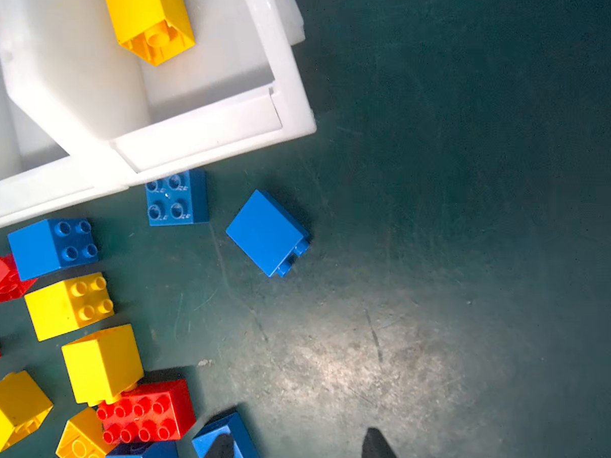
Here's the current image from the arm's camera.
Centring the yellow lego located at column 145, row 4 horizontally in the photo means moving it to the right.
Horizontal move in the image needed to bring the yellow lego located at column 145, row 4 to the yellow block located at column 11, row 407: left.
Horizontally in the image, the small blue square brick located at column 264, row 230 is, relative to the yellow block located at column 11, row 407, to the right.
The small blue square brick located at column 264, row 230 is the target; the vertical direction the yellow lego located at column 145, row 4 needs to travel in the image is down.
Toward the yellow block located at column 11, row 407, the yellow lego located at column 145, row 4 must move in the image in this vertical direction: down.
